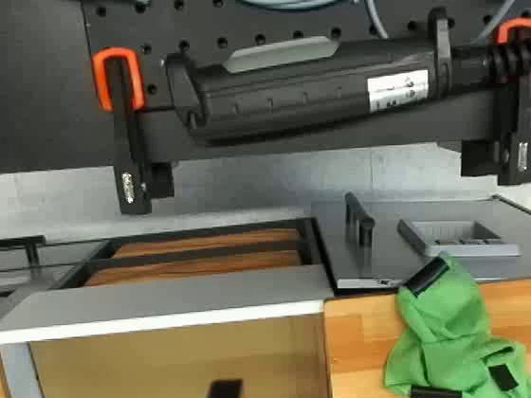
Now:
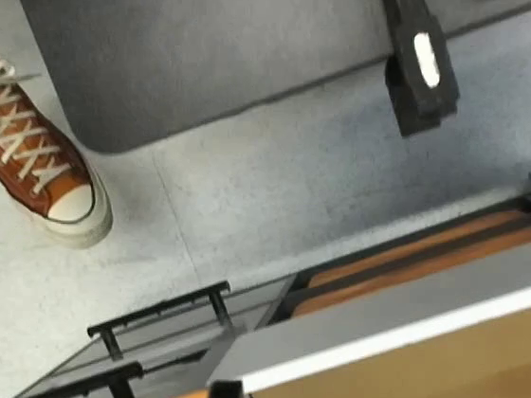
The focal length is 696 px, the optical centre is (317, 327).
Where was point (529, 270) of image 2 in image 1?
[245, 294]
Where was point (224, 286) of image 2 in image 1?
[39, 240]
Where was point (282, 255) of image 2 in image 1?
[102, 220]
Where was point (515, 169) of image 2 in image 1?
[305, 195]
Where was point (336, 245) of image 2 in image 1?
[150, 222]
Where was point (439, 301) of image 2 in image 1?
[179, 302]
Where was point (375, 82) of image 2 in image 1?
hidden
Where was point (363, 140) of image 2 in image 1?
hidden
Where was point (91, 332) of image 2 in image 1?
out of view
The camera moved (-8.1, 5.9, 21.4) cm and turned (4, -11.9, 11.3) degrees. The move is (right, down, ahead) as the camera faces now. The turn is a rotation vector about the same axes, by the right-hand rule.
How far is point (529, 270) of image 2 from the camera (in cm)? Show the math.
Match in image 1: (245, 294)
Lens distortion: small
Without the rotation = (245, 294) rotated by (-4, 11.9, -11.3) degrees = (389, 343)
Disparity in x = 389 − 529 = -140 px
Pixels from centre = 389 − 317 = 72 px
Depth = (focal length × move right − pixels from centre × move ahead) / disparity = (696 × (-8.1) − 72 × 21.4) / (-140) = (-5637.6 − 1540.8) / (-140) = -7178.4 / (-140) = 51.3 cm
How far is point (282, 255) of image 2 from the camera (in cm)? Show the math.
Match in image 1: (102, 220)
Lens distortion: small
Without the rotation = (102, 220) rotated by (-4, 11.9, -11.3) degrees = (242, 301)
Disparity in y = 301 − 255 = 46 px
Pixels from centre = 301 − 327 = -26 px
Depth = (focal length × move down − pixels from centre × move ahead) / disparity = (696 × 5.9 − (-26) × 21.4) / 46 = (4106.4 − (-556.4)) / 46 = 4662.8 / 46 = 101.4 cm
